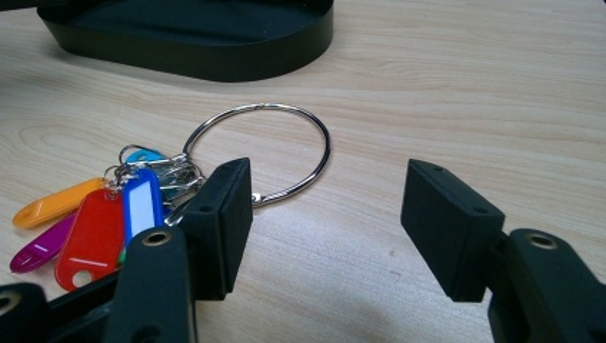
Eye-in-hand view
For point column 33, row 317 versus the tags seen at column 93, row 229, closer to the camera is point column 33, row 317.
Point column 323, row 237 is at a depth of six inches.
The 3D distance between point column 299, row 105 and the tags seen at column 93, row 229 comes to six inches.
